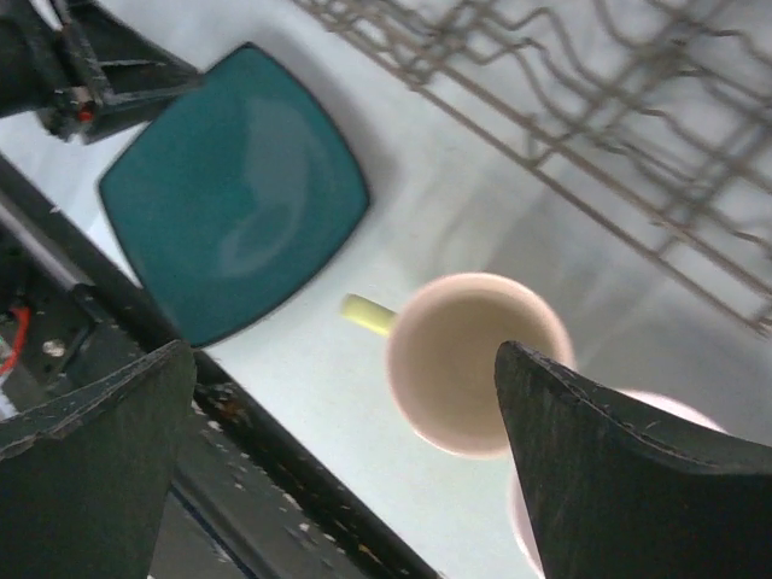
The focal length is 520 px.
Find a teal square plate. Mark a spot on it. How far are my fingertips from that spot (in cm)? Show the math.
Where the fingertips would meet: pixel (342, 352), depth ≈ 14.9 cm
Teal square plate: pixel (235, 192), depth ≈ 38.9 cm
Forward = object depth - fingertip depth = 38.9 - 14.9 = 24.0 cm
Right of the fingertips ≈ -8.1 cm
Down from the fingertips ≈ -9.1 cm
Straight-line distance = √(forward² + right² + down²) = √(24.0² + (-8.1)² + (-9.1)²) = 26.9 cm
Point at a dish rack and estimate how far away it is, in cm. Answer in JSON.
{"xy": [665, 105], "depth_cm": 30.5}
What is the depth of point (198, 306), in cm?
38.8
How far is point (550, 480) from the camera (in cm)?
10.8
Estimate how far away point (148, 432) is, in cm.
11.7
